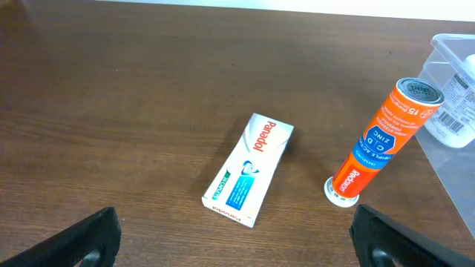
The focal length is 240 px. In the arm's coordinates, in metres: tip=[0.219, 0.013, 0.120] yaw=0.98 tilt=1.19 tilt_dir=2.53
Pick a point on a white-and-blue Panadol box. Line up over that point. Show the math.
White-and-blue Panadol box: pixel (249, 170)
Going straight down, the gripper lands: below the image
Gap right in the image ≈ 0.016 m
Gap up in the image ≈ 0.090 m
Image right, in the arm's axes = (cos(yaw), sin(yaw)) = (cos(0.98), sin(0.98)) = (0.557, 0.830)
Image up, in the arm's axes = (-sin(yaw), cos(yaw)) = (-0.830, 0.557)
Move = gap right × image right + gap up × image up = 0.016 × (0.557, 0.830) + 0.090 × (-0.830, 0.557) = (-0.066, 0.063) m
New position = tip + move = (0.219, 0.013) + (-0.066, 0.063) = (0.153, 0.076) m
Length of the move = √((-0.066)² + 0.063²) = 0.091 m
Lined up before the move (within 0.02 m)? 0.091 ≥ 0.02, so no
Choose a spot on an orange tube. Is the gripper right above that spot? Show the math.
Orange tube: pixel (378, 141)
Going straight down, the gripper lands: below the image
Gap right in the image ≈ 0.104 m
Gap up in the image ≈ 0.073 m
Image right, in the arm's axes = (cos(yaw), sin(yaw)) = (cos(0.98), sin(0.98)) = (0.557, 0.830)
Image up, in the arm's axes = (-sin(yaw), cos(yaw)) = (-0.830, 0.557)
Move = gap right × image right + gap up × image up = 0.104 × (0.557, 0.830) + 0.073 × (-0.830, 0.557) = (-0.003, 0.127) m
New position = tip + move = (0.219, 0.013) + (-0.003, 0.127) = (0.216, 0.140) m
Length of the move = √((-0.003)² + 0.127²) = 0.127 m
Lined up (within 0.02 m)? 0.127 ≥ 0.02, so no
